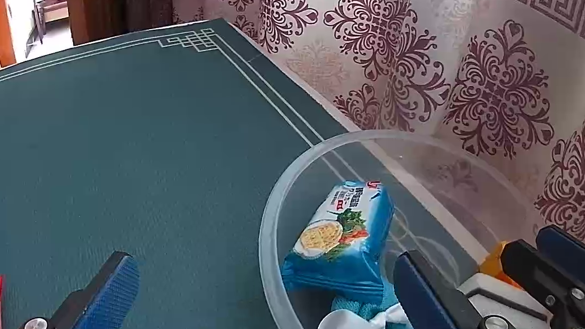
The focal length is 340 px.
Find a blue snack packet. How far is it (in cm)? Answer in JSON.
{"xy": [337, 252], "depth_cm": 16.3}
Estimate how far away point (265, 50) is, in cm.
43.9
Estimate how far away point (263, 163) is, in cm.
27.2
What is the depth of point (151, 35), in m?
0.44
